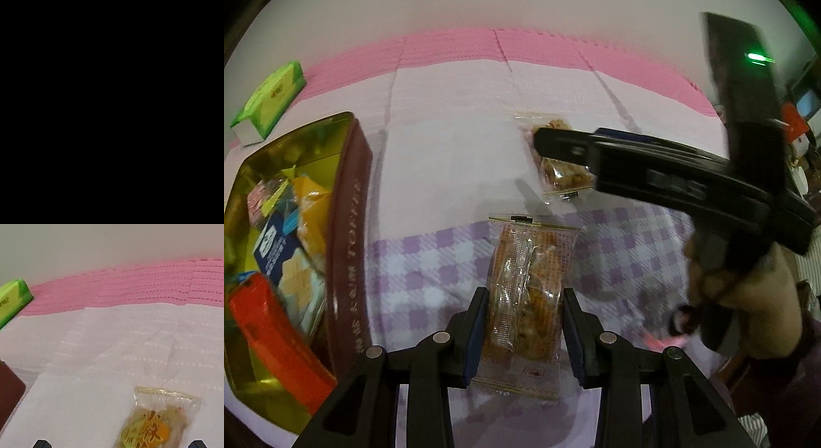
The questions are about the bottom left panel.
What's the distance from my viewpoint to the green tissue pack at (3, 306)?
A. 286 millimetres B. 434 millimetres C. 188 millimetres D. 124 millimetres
B
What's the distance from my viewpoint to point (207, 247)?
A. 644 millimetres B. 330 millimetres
B
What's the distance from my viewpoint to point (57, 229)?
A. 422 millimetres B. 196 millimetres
A
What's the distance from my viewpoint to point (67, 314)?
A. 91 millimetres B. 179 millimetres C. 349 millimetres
C
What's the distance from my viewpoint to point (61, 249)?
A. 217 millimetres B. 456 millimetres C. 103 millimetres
B
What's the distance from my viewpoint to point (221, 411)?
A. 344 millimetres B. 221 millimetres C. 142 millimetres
C
